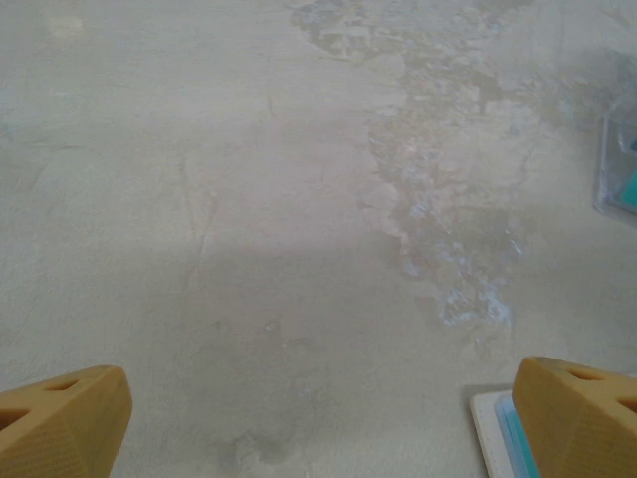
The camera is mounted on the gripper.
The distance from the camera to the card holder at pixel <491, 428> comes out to 18.6cm.
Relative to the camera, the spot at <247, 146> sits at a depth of 25.0cm.
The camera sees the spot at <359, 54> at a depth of 30.3cm.
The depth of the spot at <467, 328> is 20.8cm.
